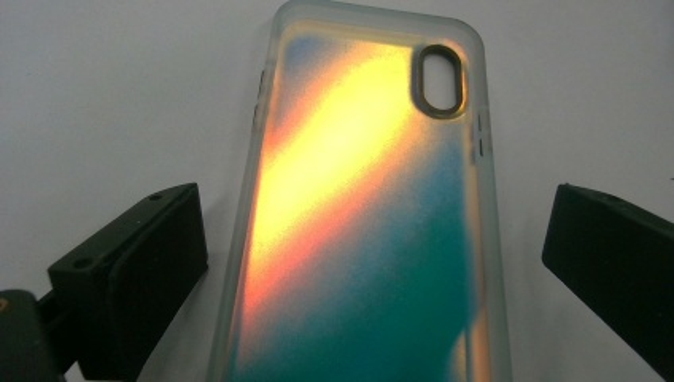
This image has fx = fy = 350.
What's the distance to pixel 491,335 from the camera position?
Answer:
3.9 in.
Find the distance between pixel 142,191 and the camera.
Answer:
3.9 in.
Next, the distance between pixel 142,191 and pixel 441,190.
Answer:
3.6 in.
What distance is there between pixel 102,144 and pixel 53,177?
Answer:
0.6 in.
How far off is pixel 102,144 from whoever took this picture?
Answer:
4.1 in.
